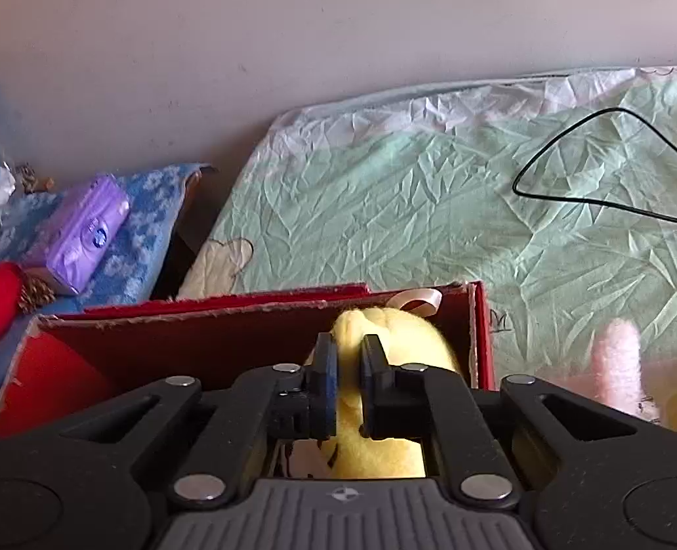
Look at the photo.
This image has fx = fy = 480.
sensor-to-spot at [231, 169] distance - 734 mm
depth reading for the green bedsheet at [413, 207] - 434 mm
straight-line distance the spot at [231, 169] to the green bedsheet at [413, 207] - 393 mm
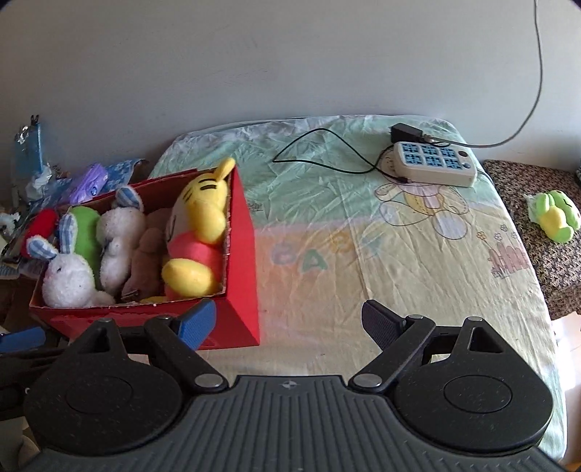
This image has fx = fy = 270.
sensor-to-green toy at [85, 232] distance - 292 mm
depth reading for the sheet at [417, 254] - 362 mm
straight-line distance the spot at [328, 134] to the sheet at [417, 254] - 349 mm
